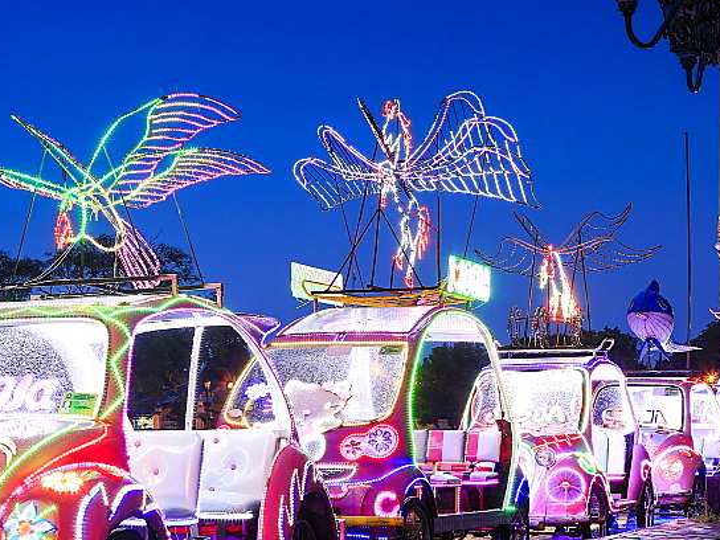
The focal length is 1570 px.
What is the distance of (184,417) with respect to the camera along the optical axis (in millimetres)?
11510

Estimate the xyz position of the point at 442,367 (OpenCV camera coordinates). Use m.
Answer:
(3.37, 3.97, 63.97)

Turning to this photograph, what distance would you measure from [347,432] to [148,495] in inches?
203

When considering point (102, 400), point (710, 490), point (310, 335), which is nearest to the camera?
point (102, 400)

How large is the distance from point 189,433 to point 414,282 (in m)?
10.7

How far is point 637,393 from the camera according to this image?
26.0 meters

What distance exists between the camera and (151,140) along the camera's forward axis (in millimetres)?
13377

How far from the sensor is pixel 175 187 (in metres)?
13.4

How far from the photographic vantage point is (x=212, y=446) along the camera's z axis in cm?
1122

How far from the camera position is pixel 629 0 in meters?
16.7

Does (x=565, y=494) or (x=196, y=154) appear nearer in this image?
(x=196, y=154)

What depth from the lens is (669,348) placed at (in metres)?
33.2

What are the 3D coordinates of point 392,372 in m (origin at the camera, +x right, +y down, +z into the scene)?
(0.32, 1.03, 15.71)

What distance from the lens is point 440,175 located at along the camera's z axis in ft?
68.5

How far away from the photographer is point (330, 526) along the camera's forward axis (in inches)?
460

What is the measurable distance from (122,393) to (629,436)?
11.8 metres

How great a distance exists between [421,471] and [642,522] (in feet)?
22.6

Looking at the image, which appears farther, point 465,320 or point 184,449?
point 465,320

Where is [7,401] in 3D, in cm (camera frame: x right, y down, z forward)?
(-225, 84, 995)

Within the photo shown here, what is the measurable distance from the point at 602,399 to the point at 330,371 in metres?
5.14

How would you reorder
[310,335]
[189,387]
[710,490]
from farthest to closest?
1. [710,490]
2. [310,335]
3. [189,387]

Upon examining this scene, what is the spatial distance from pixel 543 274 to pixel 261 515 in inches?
745

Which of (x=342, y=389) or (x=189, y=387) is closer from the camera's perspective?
(x=189, y=387)
